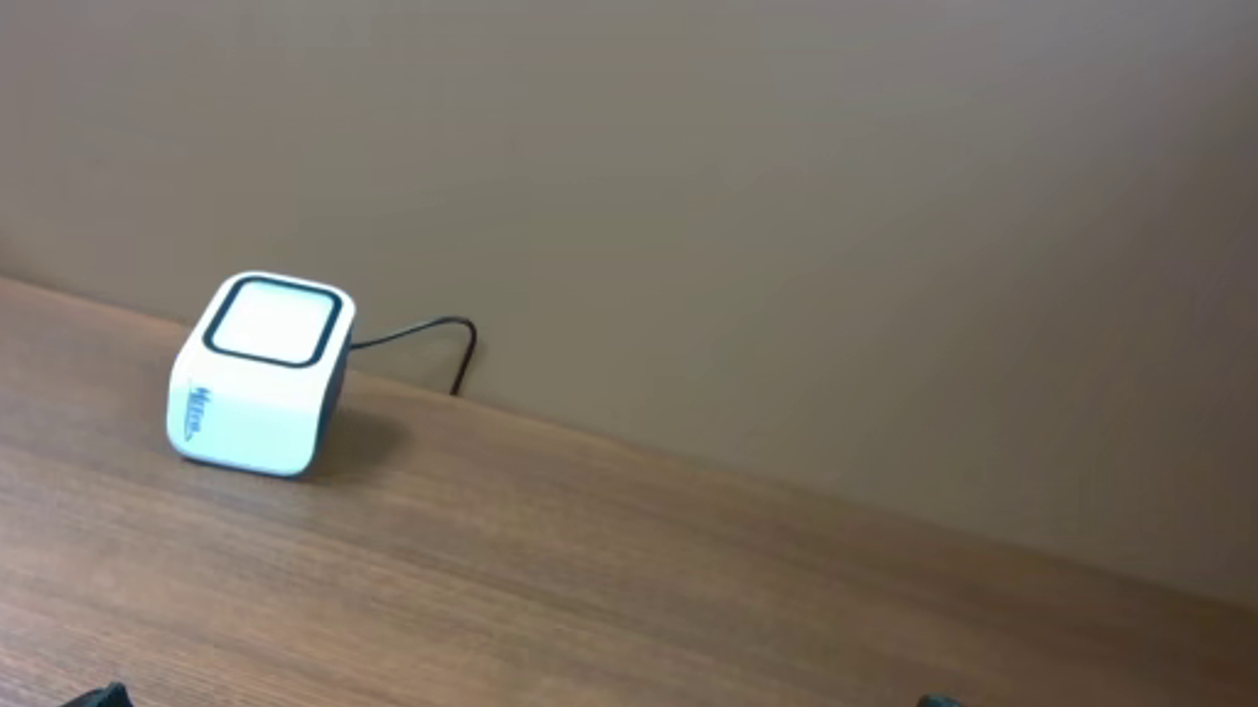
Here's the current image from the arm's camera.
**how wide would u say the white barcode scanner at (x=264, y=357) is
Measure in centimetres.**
9.3 cm, roughly.

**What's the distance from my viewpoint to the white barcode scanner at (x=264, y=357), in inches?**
That's 18.6 in.

